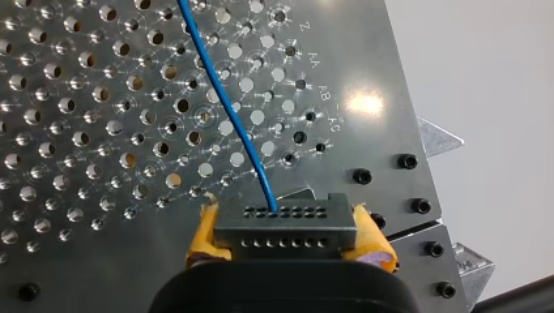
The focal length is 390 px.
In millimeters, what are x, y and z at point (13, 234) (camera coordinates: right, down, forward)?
(-154, 39, 229)

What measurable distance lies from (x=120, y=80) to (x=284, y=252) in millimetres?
164

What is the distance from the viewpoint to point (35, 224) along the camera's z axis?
0.753ft

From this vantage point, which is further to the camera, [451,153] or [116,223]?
[451,153]

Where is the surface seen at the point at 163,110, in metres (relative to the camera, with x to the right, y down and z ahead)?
(-0.066, -0.033, 0.227)

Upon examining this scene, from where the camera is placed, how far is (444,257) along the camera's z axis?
254 mm

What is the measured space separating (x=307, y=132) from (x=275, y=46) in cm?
5.3

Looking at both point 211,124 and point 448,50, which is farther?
point 448,50

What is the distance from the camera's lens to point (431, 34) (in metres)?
0.252

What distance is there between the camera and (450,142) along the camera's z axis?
0.260m

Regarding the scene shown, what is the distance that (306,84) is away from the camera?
0.232 metres

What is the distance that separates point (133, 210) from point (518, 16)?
0.272 metres

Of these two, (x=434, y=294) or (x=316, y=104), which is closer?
(x=316, y=104)

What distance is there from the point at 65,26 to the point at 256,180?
136mm

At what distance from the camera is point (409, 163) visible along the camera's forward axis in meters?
0.242

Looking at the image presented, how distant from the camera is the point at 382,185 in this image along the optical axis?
24.4cm

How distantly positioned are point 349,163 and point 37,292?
7.95 inches

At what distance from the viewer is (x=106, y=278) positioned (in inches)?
9.34

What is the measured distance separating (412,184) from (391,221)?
0.026 meters

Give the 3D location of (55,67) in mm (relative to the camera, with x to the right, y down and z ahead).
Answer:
(-124, -56, 219)

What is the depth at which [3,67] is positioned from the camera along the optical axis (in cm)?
21.6
